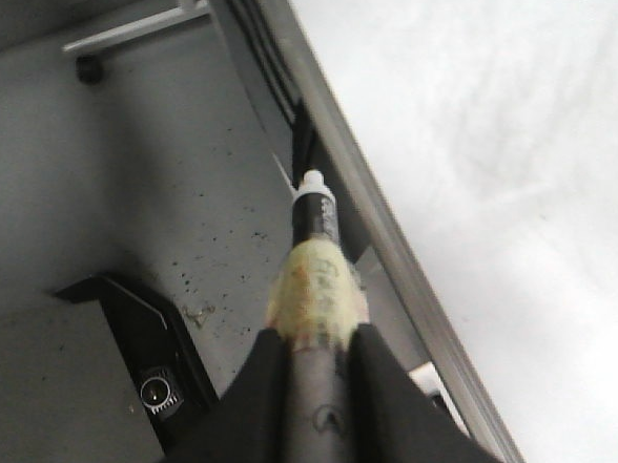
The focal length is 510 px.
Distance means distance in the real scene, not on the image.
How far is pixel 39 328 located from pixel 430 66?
643 mm

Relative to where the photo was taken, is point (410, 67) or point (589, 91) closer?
point (589, 91)

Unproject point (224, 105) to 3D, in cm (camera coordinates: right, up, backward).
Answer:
(-19.7, 29.3, -119.8)

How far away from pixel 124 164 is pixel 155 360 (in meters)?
0.474

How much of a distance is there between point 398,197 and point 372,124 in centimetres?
4.3

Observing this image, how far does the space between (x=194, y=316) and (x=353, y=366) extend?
3.355 ft

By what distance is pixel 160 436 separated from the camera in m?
0.851

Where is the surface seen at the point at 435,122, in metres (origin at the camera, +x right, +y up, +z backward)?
(0.063, 0.055, -0.257)

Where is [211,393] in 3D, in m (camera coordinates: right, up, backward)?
(-0.190, -0.316, -1.013)

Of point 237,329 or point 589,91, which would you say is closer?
point 589,91

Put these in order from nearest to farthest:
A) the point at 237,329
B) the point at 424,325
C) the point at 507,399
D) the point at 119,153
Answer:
the point at 507,399 → the point at 424,325 → the point at 237,329 → the point at 119,153

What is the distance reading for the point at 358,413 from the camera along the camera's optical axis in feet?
0.289

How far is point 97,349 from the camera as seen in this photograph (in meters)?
0.795

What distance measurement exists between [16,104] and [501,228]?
1.238 metres

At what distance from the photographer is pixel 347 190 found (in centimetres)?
29.6

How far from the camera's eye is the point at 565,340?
231 mm

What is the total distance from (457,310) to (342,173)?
99 millimetres

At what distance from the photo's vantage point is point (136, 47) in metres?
1.227

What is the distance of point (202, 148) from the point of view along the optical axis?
3.851 feet

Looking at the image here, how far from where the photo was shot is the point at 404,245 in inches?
11.02

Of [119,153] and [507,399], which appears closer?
[507,399]

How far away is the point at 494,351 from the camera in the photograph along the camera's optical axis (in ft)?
0.838

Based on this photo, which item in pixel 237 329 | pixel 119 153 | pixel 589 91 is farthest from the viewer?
pixel 119 153
